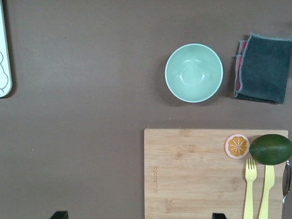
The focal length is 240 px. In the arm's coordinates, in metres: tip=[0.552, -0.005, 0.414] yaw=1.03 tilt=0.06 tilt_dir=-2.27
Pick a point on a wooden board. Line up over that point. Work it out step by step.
Wooden board: at (194, 179)
Going straight down, the gripper lands at: (162, 137)
Gap right in the image: about 0.075 m
Gap up in the image: about -0.100 m
Image right, in the arm's axes = (cos(yaw), sin(yaw)) = (cos(1.03), sin(1.03)) = (0.515, 0.857)
Image up, in the arm's axes = (-sin(yaw), cos(yaw)) = (-0.857, 0.515)
Move = gap right * image right + gap up * image up = 0.075 * (0.515, 0.857) + (-0.100) * (-0.857, 0.515) = (0.124, 0.013) m
New position = tip + move = (0.552, -0.005) + (0.124, 0.013) = (0.676, 0.008) m
Length of the move = sqrt(0.124^2 + 0.013^2) = 0.125 m
Lined up before moving (within 0.02 m)? 0.125 >= 0.02, so no
